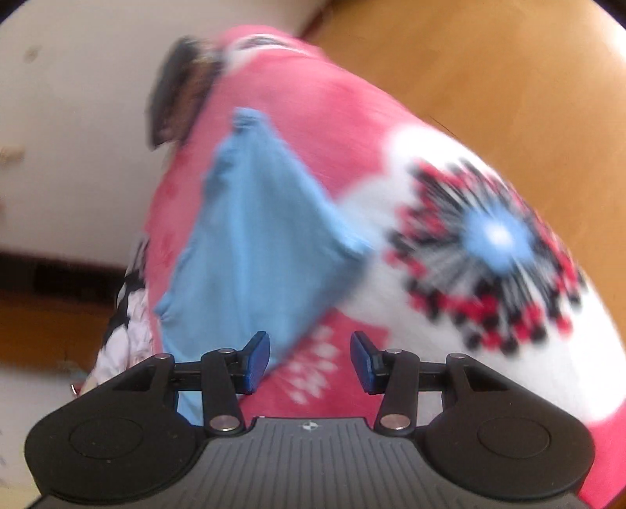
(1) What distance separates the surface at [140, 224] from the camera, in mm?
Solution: 1789 mm
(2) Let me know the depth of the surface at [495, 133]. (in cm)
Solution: 55.4 cm
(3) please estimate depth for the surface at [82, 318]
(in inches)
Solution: 83.3 in
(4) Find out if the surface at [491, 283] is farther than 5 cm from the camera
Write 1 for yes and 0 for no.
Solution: 1
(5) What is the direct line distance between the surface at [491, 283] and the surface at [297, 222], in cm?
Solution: 15.5 cm
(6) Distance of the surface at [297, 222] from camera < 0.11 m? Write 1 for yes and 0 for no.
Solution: 0
